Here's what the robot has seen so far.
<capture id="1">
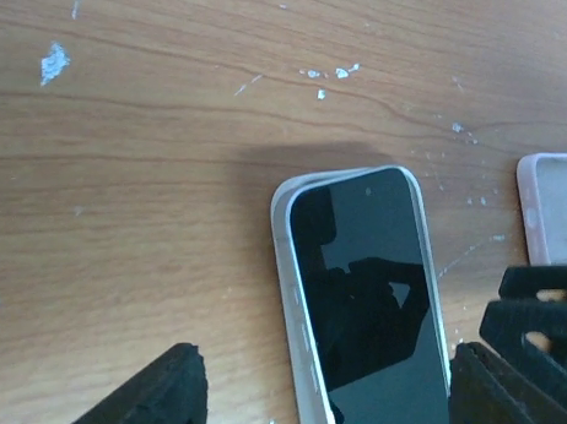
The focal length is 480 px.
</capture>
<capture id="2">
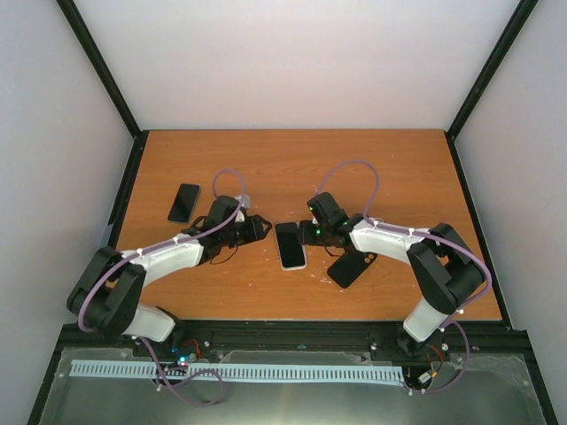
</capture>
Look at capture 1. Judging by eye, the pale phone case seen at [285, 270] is 170 millimeters from the camera.
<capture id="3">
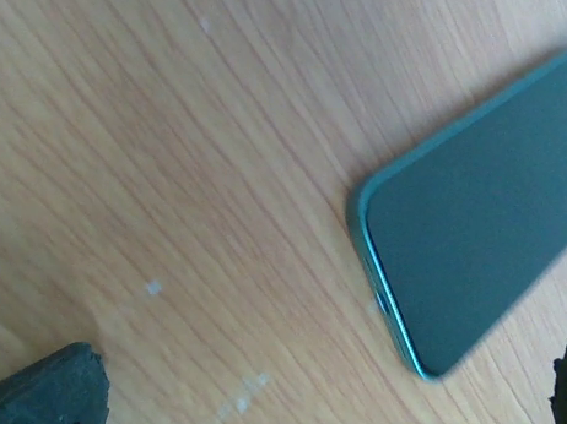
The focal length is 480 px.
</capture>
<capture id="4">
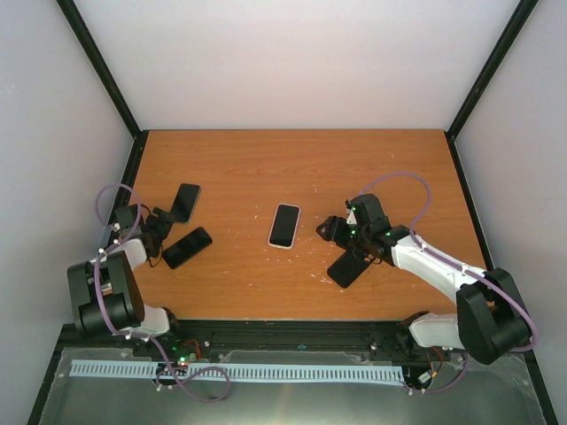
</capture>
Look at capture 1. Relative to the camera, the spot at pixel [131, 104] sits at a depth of 157 millimeters.
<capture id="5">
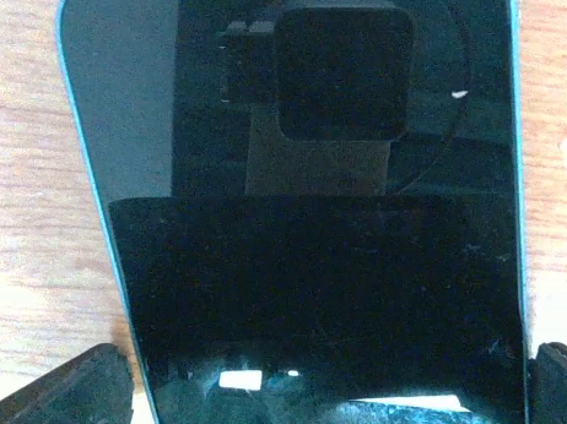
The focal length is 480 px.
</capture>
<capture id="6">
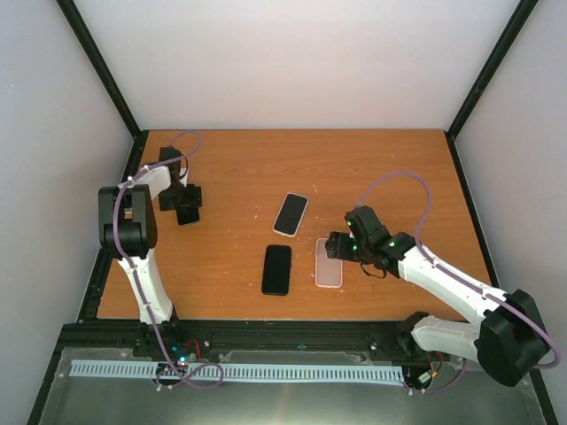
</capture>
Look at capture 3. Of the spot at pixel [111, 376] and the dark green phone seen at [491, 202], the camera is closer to the spot at pixel [111, 376].
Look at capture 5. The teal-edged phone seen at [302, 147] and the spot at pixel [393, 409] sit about 54 millimeters from each other.
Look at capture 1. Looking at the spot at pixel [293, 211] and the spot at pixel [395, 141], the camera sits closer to the spot at pixel [293, 211].
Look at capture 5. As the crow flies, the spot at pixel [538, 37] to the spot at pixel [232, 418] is 92 millimeters.
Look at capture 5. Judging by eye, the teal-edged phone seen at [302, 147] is 82 millimeters from the camera.
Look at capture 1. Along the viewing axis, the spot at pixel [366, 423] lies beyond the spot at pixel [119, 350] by 29 millimeters.
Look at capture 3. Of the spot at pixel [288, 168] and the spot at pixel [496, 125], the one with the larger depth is the spot at pixel [496, 125].
